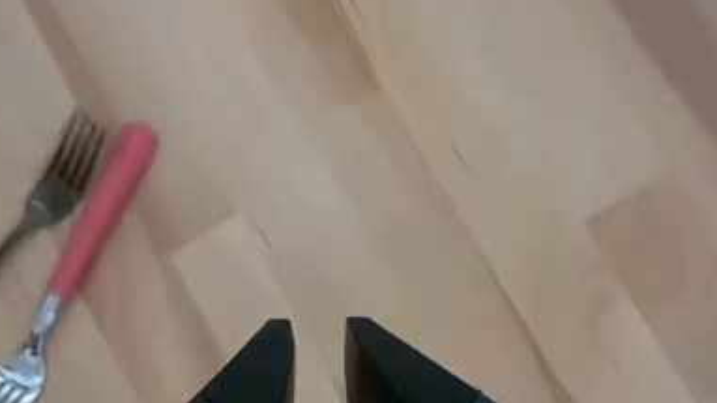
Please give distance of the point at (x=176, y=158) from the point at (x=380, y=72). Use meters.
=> 0.110 meters
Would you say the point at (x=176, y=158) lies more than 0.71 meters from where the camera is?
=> No
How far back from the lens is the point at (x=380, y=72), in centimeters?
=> 30.6 centimeters
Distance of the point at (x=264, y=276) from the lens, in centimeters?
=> 29.3 centimeters
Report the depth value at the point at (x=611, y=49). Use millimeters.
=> 307 millimeters
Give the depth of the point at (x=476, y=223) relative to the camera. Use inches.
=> 11.7 inches
